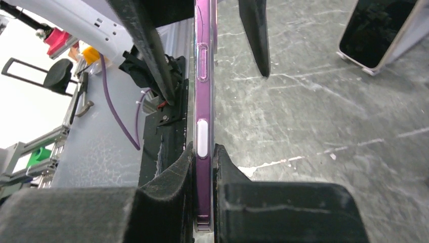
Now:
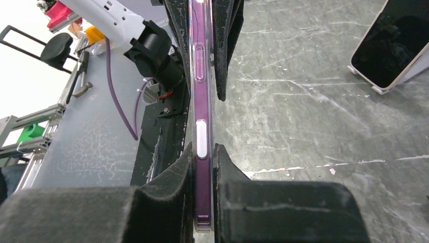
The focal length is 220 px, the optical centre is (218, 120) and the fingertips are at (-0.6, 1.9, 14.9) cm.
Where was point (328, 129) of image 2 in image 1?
[324, 116]
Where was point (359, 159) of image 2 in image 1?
[358, 141]
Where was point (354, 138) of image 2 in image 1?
[351, 122]
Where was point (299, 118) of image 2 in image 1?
[295, 109]
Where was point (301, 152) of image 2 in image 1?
[301, 141]
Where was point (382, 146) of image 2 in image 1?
[379, 125]
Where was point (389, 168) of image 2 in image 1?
[389, 146]
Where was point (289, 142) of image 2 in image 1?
[288, 133]
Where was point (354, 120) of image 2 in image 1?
[349, 103]
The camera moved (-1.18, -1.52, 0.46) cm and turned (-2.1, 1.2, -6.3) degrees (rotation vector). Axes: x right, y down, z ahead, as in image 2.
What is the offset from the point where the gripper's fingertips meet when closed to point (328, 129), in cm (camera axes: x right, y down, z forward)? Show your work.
Same point in image 1: (324, 116)
Lens distortion: small
Corrected for the turn = (324, 116) rotated by (2.1, -1.2, 6.3) degrees = (319, 119)
Shift in y = 119 - 129 = -10 px
Pixels from centre = 119 - 120 = -1 px
Depth = (focal length * move down - pixels from centre * move ahead) / shift = (220 * (-1.52) - (-1) * 0.46) / (-10) = (-334.4 - (-0.46)) / (-10) = -333.94 / (-10) = 33.4 cm
Right of the camera = (x - centre x) * depth / focal length = (328 - 218) * 33.4 / 220 = 16.7 cm
Down from the camera = (y - centre y) * depth / focal length = (129 - 120) * 33.4 / 220 = 1.4 cm
From the fingertips = (right, down, depth) - fingertips = (16.7, 1.4, 33.4) - (-0.6, 1.9, 14.9) = (17.3, -0.5, 18.5) cm
Between the fingers? no
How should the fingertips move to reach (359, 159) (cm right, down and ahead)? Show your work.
Same point in image 1: (358, 141)
Lens distortion: small
Corrected for the turn = (358, 141) rotated by (2.1, -1.2, 6.3) degrees = (348, 147)
Shift in y = 147 - 159 = -12 px
Pixels from centre = 147 - 120 = 27 px
Depth = (focal length * move down - pixels from centre * move ahead) / shift = (220 * (-1.52) - 27 * 0.46) / (-12) = (-334.4 - 12.42) / (-12) = -346.82 / (-12) = 28.9 cm
Right of the camera ≈ 18.8 cm
Down from the camera ≈ 5.1 cm
From the fingertips = (right, down, depth) - fingertips = (18.8, 5.1, 28.9) - (-0.6, 1.9, 14.9) = (19.4, 3.2, 14.0) cm
Between the fingers? no
